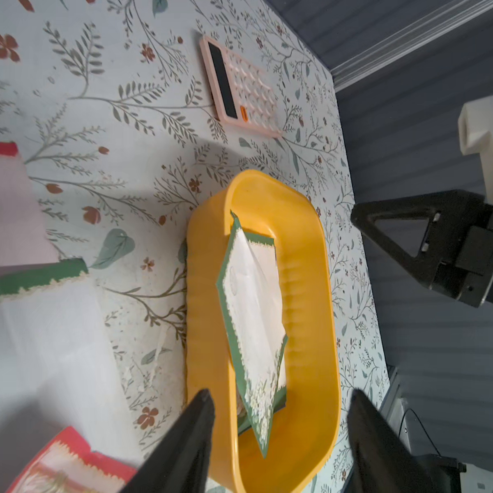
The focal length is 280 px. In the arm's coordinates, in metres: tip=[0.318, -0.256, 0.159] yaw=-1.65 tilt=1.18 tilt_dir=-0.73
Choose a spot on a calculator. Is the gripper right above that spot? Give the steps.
Calculator: at (245, 98)
Where the gripper would land: (93, 383)
Error right in the picture ≈ 0.095 m
Error up in the picture ≈ 0.281 m
Picture right, in the arm's axes = (cos(yaw), sin(yaw)) = (cos(-1.65), sin(-1.65)) = (-0.079, -0.997)
Picture up, in the arm's axes = (-sin(yaw), cos(yaw)) = (0.997, -0.079)
Move = error right * picture right + error up * picture up = 0.095 * (-0.079, -0.997) + 0.281 * (0.997, -0.079) = (0.273, -0.117) m
New position = tip + move = (0.318, -0.256) + (0.273, -0.117) = (0.591, -0.373) m
Distance to move = sqrt(0.273^2 + (-0.117)^2) = 0.297 m
Lined up (within 0.02 m)? 0.297 >= 0.02, so no
